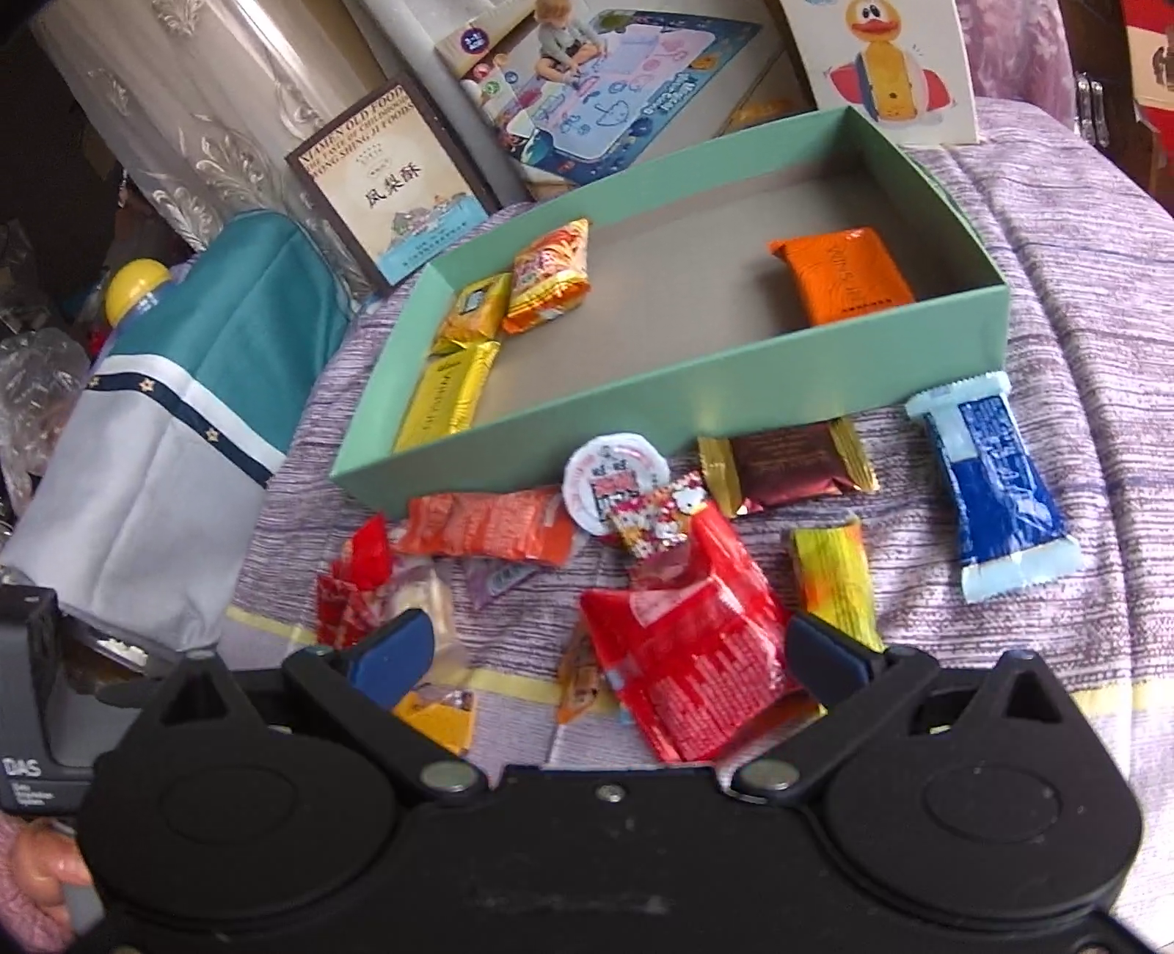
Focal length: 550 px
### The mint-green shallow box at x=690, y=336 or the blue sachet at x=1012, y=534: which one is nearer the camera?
It looks like the blue sachet is nearer.

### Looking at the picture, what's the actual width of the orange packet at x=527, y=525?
About 34 mm.

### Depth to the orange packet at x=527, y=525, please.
I'd estimate 272 mm.

